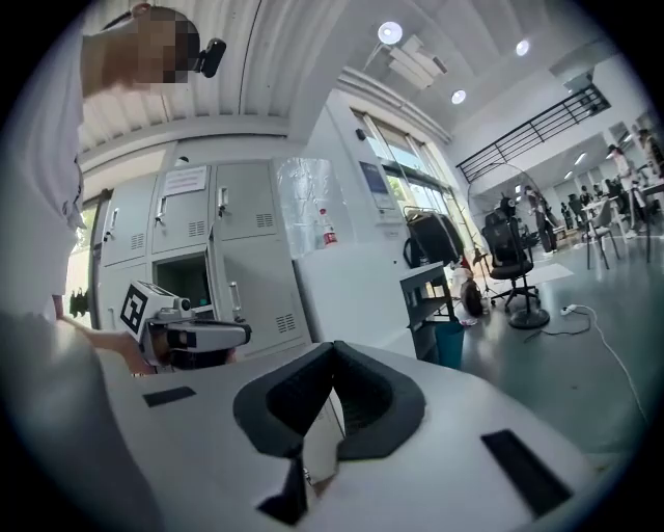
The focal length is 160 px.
i need the depth for pixel (431,343)
Give it in inches. No need to be exact.
Answer: 41 in.
Relative to the camera, is the open door near (250,296) nearer than pixel (357,264)? Write 1 for yes and 0 for no.
Answer: 1
Roughly how far is pixel (200,191) from pixel (385,193) in the actual scene? Give it in inches. No need to be exact.
Answer: 69 in.
Tell me whether pixel (385,193) is closer to the camera than pixel (210,168). Write 1 for yes and 0 for no.
Answer: 0
What's the distance from my viewpoint to pixel (230,143)? Give it in inches. No need to be exact.
Answer: 42 in.
